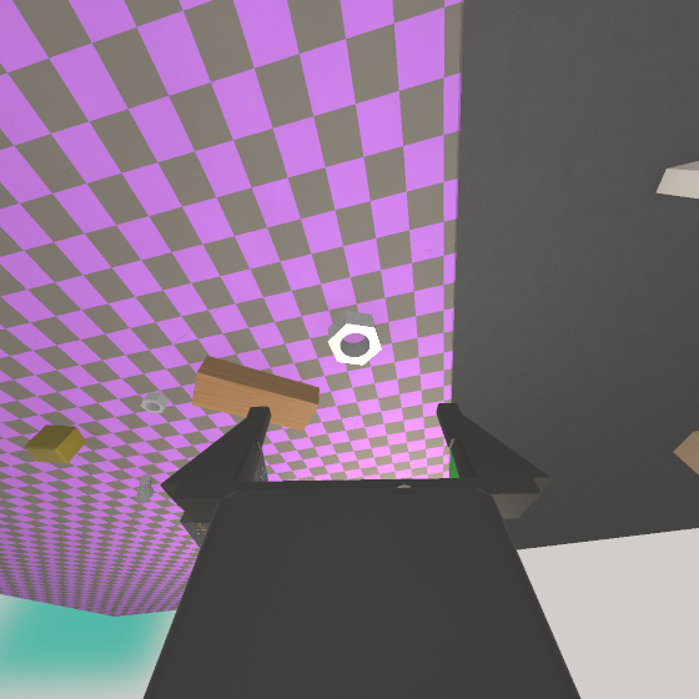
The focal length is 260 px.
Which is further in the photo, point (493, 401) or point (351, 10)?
point (493, 401)

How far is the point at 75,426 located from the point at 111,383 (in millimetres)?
94

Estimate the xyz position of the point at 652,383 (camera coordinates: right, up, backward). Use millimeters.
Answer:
(1819, -206, -1571)

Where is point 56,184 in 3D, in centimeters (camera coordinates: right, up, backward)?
(-17.2, 9.7, -15.3)

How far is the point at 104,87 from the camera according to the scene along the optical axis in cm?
13.0

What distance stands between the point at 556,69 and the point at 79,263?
1192mm

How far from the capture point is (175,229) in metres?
0.171

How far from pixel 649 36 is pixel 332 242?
1239mm

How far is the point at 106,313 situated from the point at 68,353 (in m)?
0.066

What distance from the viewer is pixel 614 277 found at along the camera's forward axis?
113.3 centimetres

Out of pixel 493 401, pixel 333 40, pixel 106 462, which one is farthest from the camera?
pixel 493 401

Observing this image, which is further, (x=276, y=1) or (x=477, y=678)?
(x=276, y=1)

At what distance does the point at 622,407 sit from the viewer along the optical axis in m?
1.700

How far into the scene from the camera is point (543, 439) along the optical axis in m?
1.892

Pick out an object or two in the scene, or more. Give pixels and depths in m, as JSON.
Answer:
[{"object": "bolt", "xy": [145, 488], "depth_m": 0.347}, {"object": "block", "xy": [254, 390], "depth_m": 0.232}, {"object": "nut", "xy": [356, 348], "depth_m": 0.226}]

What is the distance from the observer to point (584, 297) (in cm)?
118.6

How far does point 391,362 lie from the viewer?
250 mm

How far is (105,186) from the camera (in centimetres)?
15.5
